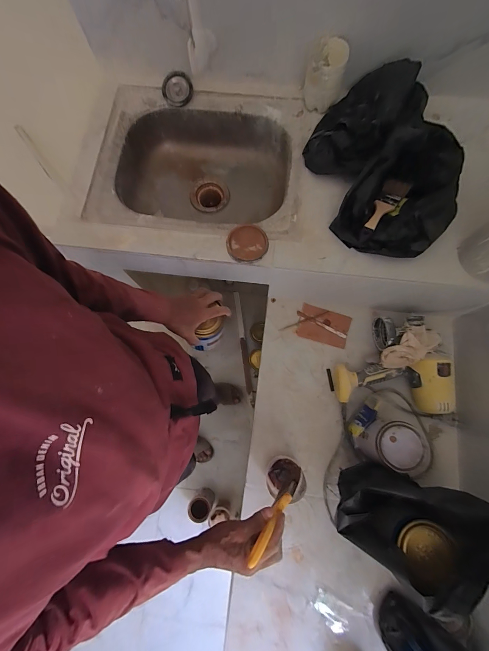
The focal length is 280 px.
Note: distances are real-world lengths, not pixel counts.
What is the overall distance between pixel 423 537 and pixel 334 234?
0.626 meters

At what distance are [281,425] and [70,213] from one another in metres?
0.721

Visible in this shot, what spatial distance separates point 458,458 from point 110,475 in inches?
29.47

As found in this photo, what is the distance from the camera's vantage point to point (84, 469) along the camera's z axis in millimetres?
226

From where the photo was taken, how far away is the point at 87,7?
25.38 inches

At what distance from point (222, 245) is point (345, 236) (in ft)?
0.877

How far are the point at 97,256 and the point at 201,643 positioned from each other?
162.1cm

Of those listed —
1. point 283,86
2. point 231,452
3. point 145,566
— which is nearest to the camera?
point 145,566

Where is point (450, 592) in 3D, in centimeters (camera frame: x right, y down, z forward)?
(32.9, 42.9, 44.2)

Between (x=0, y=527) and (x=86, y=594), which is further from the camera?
(x=86, y=594)

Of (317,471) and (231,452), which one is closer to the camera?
(317,471)

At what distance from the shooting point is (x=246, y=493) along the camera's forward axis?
0.659 metres

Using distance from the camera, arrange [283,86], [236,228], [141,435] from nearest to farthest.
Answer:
1. [141,435]
2. [236,228]
3. [283,86]

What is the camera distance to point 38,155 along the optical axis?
3.391 ft

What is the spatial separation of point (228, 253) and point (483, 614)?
33.97 inches

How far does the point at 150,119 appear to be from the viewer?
0.748 meters

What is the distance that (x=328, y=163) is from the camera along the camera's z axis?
0.593 metres

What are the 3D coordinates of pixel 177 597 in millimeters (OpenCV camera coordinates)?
(-308, 1254, 1271)

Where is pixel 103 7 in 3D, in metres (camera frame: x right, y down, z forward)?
(-0.326, -0.735, 0.637)

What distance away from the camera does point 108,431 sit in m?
0.241

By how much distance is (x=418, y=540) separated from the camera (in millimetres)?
525

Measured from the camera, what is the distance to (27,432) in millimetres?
184

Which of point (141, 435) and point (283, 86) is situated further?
point (283, 86)
